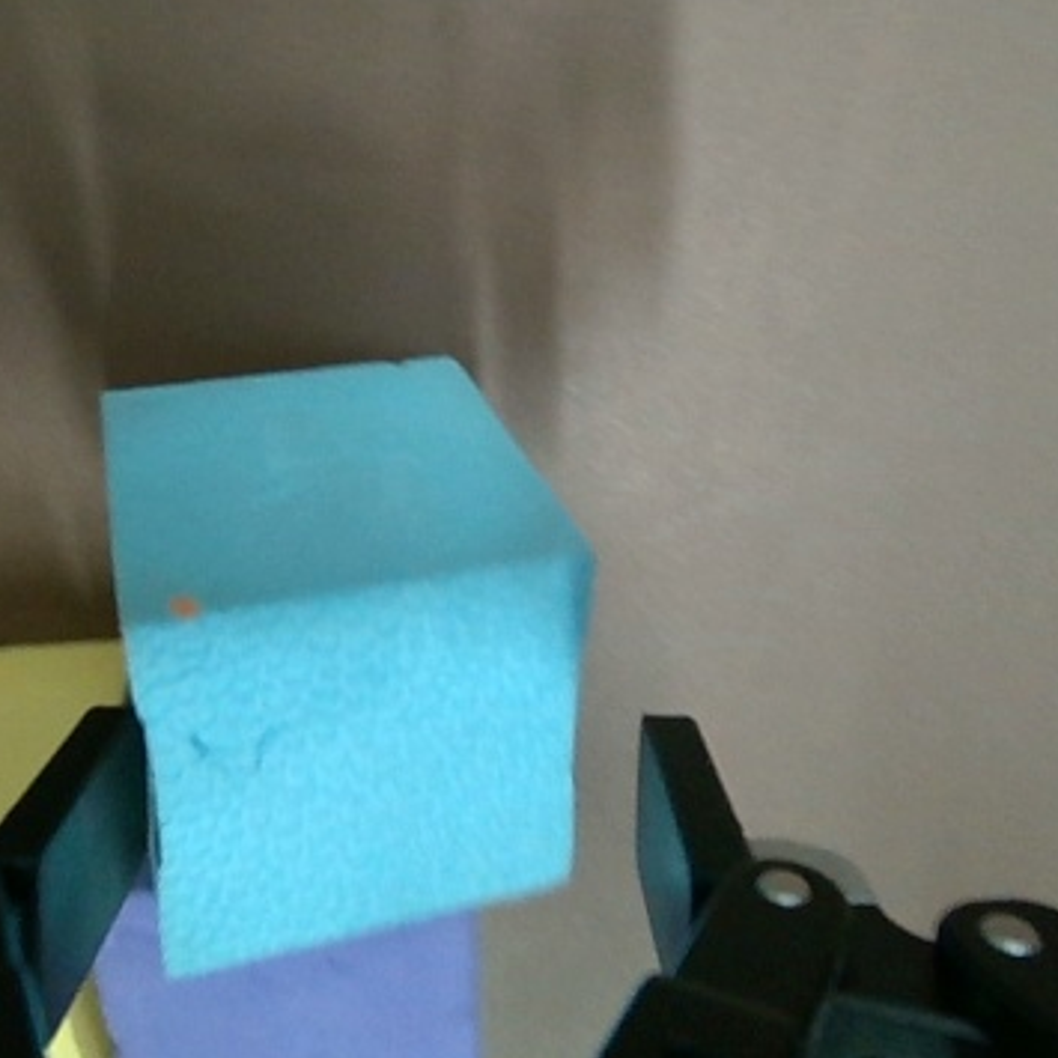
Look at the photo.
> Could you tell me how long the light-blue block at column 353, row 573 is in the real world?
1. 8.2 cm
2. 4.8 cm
1
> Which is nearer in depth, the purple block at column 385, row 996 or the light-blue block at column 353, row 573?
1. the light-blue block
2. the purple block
1
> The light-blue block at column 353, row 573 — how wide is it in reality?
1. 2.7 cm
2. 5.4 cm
2
